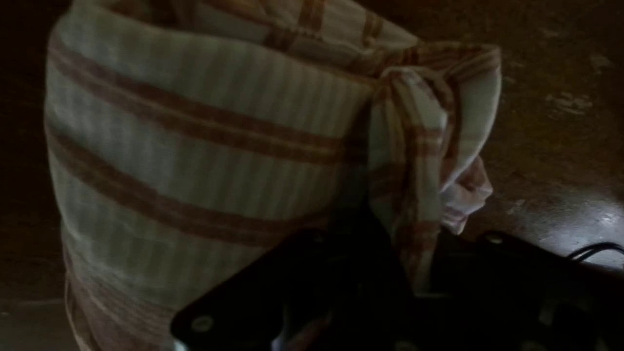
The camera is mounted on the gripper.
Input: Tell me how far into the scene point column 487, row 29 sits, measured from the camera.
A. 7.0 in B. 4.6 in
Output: A. 7.0 in
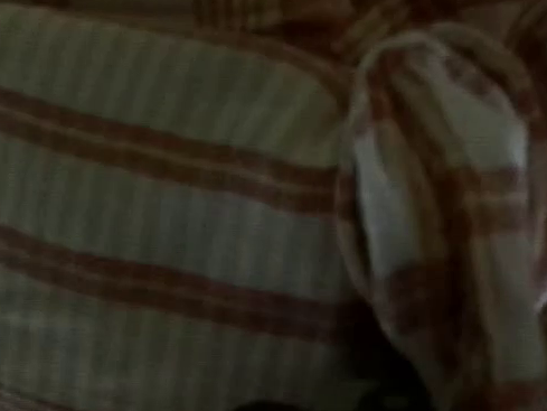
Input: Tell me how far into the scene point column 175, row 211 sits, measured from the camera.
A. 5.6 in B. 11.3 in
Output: A. 5.6 in
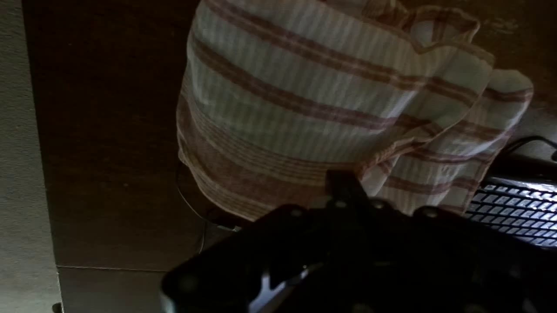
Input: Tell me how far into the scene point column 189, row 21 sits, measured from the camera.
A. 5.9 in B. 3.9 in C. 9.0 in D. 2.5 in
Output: C. 9.0 in
